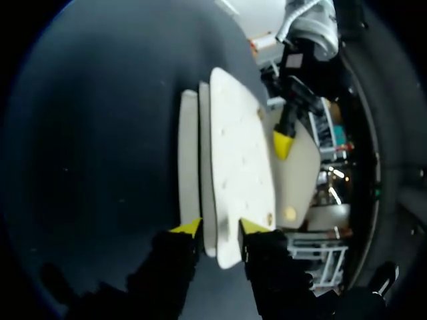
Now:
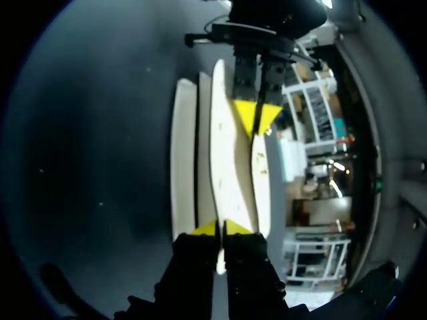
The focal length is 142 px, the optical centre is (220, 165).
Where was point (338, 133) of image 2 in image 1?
[338, 140]
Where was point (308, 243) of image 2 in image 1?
[306, 249]
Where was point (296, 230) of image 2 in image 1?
[294, 236]
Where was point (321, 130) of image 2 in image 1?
[321, 137]
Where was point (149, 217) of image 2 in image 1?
[162, 214]
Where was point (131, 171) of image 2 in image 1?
[149, 173]
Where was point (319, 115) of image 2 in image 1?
[319, 123]
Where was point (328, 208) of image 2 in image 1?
[327, 215]
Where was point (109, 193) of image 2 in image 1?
[129, 191]
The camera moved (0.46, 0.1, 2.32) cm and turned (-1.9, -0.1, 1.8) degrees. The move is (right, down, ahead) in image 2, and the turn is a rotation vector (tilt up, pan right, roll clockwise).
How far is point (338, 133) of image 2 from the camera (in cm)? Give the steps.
Match in image 1: (338, 140)
Lens distortion: too large to triangulate
Depth by eye ≈ 180.9 cm
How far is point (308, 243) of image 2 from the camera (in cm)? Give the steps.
Match in image 1: (306, 249)
Lens distortion: too large to triangulate
Depth by eye ≈ 231.8 cm
